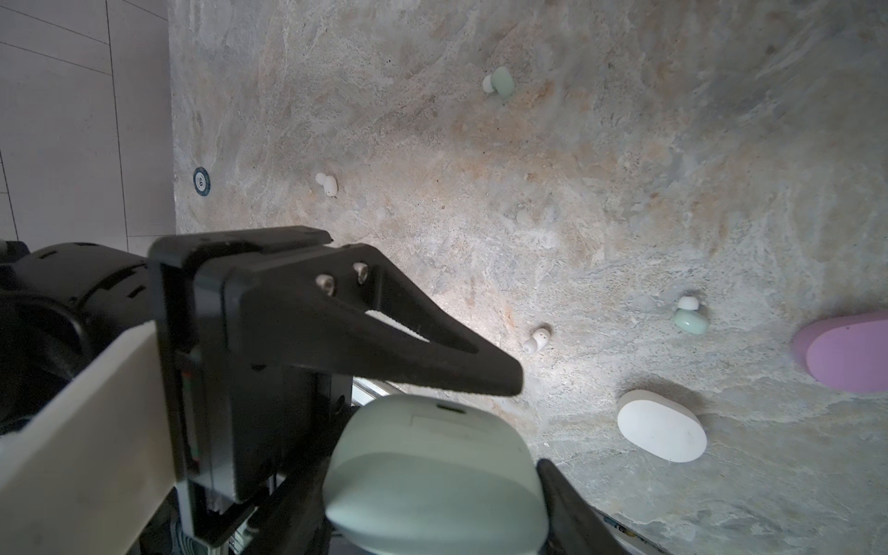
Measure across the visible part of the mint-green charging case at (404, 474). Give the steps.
True span ≈ 5.4 cm
Endpoints: (326, 474), (538, 474)
Apparent span = 538 − 326 = 212 px
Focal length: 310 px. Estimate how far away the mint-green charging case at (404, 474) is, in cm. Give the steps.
Depth = focal length × true span / apparent span = 310 × 5.4 / 212 = 7.9 cm
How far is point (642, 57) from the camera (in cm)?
22.4
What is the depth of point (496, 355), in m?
0.101
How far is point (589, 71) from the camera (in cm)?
23.9
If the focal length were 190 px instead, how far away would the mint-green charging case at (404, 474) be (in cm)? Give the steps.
Depth = focal length × true span / apparent span = 190 × 5.4 / 212 = 4.8 cm
